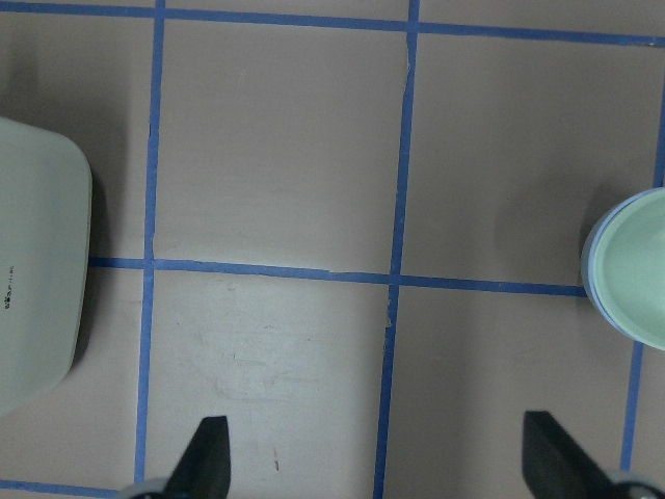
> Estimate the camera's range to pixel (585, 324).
47.0 centimetres or so.
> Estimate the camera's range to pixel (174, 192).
46.4 centimetres or so.
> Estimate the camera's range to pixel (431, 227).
46.3 centimetres or so.
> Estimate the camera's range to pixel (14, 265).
36.2 centimetres or so.
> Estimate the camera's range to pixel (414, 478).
49.1 centimetres or so.
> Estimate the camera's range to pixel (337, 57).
44.6 centimetres or so.
